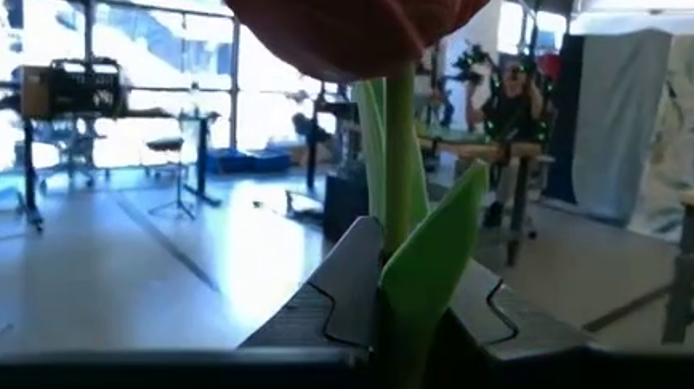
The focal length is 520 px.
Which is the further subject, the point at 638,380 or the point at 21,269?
the point at 21,269

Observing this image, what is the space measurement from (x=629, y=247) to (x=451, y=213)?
14.833 ft

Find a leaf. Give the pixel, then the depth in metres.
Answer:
[433, 248], 0.073 metres

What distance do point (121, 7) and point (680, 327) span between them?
4.67m

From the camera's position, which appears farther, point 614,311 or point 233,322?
point 614,311

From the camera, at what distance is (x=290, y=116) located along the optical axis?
5198 millimetres

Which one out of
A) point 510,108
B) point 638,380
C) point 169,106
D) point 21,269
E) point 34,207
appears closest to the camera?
point 638,380

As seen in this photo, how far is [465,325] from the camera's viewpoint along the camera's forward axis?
66mm

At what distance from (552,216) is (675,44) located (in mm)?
1736

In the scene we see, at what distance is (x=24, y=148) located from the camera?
150.25 inches

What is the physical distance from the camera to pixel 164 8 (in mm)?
4669

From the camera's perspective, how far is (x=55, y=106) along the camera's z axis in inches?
139.02

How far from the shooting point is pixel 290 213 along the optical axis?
13.688ft

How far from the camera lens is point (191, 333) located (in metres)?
2.40

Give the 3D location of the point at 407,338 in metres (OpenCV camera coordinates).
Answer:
(0.009, 0.020, 0.076)

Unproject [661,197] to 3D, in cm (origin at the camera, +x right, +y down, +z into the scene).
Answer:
(258.6, 2.3, 425.7)

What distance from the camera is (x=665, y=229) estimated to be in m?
4.24

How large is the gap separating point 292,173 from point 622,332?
10.902 feet
